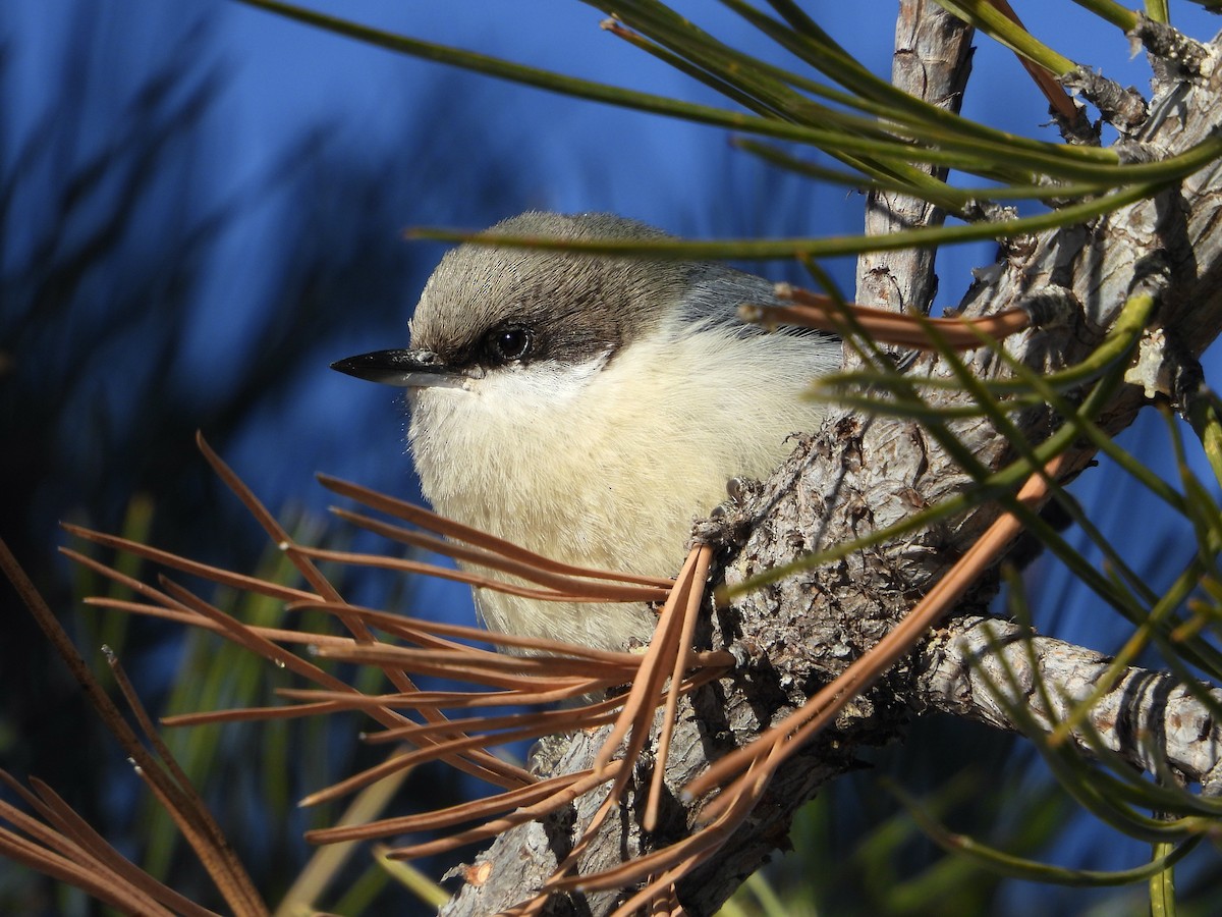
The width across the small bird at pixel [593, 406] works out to 45 millimeters.
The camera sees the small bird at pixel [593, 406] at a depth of 189 millimeters.
